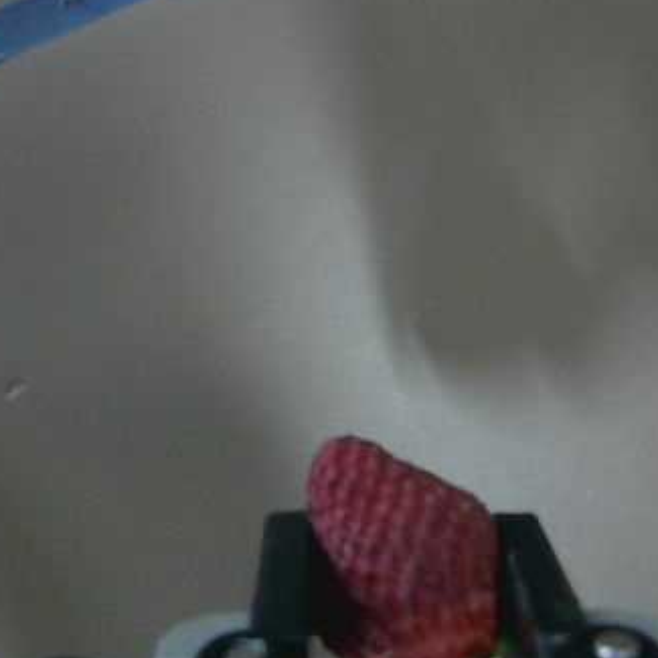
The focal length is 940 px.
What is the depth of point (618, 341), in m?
0.18
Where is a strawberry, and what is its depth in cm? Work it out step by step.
Position in the image: (405, 539)
Endpoints: (326, 571), (495, 571)
Apparent size = 495 - 326 = 169 px
Real size ~ 2.5 cm
Depth = focal length * real size / apparent size = 940 * 2.5 / 169 = 13.9 cm
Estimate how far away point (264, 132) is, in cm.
18.8
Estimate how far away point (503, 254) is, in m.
0.18
